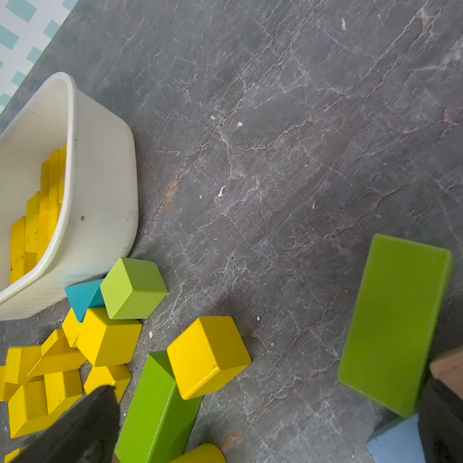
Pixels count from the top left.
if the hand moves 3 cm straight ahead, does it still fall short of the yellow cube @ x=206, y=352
Yes.
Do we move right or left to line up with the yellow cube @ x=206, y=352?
Left.
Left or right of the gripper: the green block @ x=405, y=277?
Right.
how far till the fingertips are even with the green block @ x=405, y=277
Around 3.4 cm.
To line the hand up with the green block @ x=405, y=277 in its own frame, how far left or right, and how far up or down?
Right 5.2 cm and up 2.4 cm.
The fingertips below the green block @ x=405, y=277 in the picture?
Yes.
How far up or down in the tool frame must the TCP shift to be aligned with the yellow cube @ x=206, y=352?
Down 3.4 cm.
